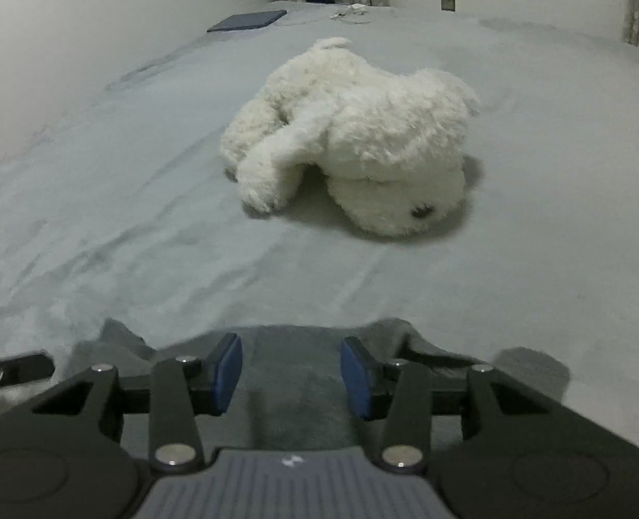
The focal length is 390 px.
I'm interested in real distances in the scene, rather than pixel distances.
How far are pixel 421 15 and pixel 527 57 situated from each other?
45.4 centimetres

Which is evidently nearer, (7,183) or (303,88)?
(303,88)

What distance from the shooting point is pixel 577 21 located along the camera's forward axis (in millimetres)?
1366

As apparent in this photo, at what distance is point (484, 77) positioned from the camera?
536 millimetres

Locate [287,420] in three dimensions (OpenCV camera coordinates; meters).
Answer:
(-0.015, 0.078, 0.175)

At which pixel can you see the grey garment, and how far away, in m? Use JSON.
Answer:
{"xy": [302, 372], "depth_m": 0.213}

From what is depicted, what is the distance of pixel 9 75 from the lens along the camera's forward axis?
3.239 feet

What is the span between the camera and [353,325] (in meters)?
0.257

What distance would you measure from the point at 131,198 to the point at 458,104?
36.0 cm

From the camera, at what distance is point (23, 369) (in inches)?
6.87

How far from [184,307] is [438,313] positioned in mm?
188

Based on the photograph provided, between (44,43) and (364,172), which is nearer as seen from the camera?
(364,172)

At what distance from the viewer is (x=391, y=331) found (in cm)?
23.5

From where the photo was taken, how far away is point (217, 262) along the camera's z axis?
31.4 cm

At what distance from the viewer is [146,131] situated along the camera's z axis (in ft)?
1.839

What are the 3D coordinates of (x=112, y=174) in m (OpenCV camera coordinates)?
(-0.282, -0.117, 0.467)

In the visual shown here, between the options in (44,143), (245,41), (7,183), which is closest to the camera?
(7,183)

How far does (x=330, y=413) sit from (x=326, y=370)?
0.127 ft
